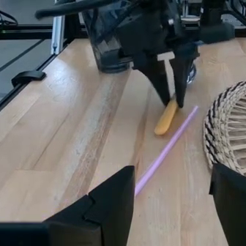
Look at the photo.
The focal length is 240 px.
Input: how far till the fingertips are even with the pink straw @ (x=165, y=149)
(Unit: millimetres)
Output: 164
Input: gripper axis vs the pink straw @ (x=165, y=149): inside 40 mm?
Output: no
